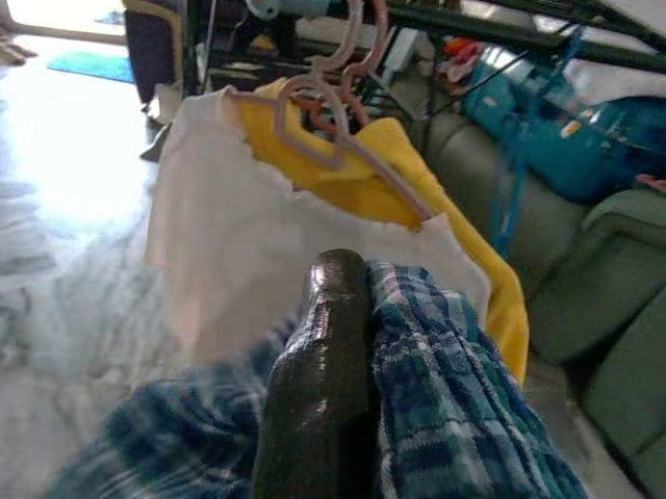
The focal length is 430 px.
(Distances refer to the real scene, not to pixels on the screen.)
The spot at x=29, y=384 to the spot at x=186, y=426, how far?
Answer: 38.8 in.
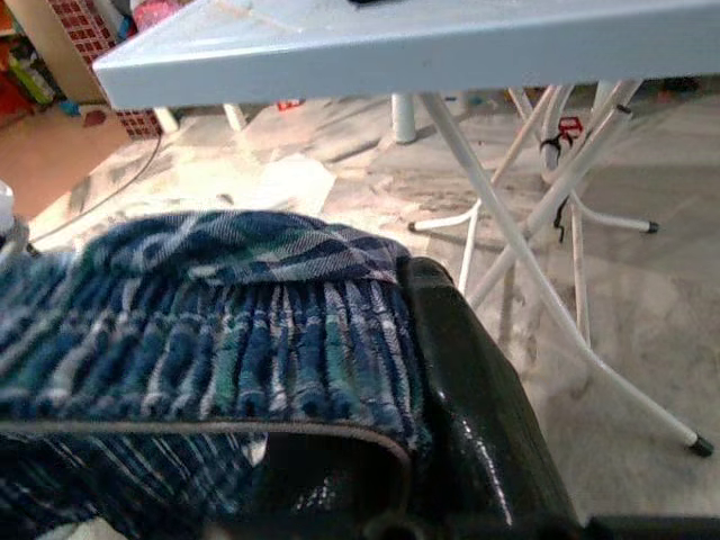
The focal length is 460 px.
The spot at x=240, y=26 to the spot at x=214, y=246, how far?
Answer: 16.3 in.
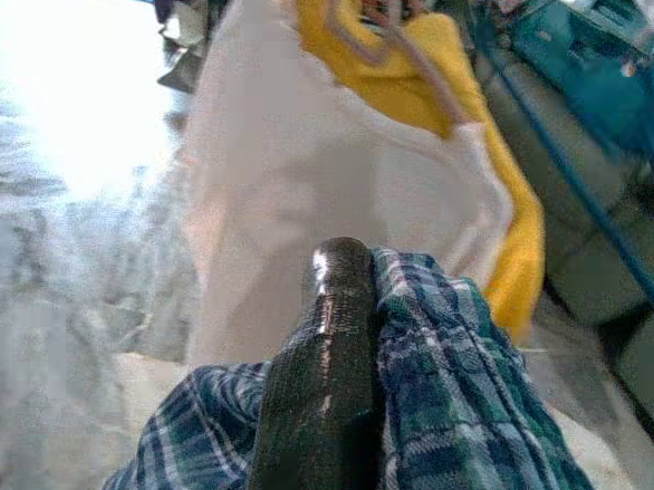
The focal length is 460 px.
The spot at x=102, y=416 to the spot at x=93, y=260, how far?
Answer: 13.4 in.
